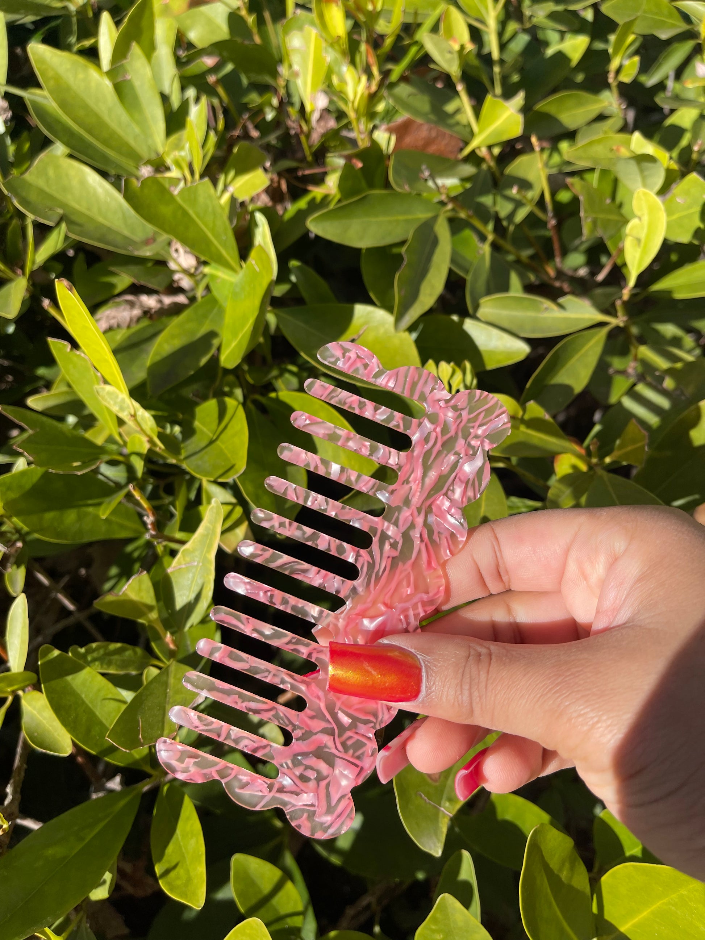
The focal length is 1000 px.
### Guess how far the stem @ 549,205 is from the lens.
The depth is 31.3 centimetres.

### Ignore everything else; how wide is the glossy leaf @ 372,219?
Roughly 1.5 centimetres.

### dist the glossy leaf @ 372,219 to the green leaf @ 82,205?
About 8.2 centimetres, straight-line.

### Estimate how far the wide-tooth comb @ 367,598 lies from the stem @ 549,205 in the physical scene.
About 14.4 centimetres, straight-line.

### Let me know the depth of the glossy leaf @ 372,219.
28.8 centimetres.

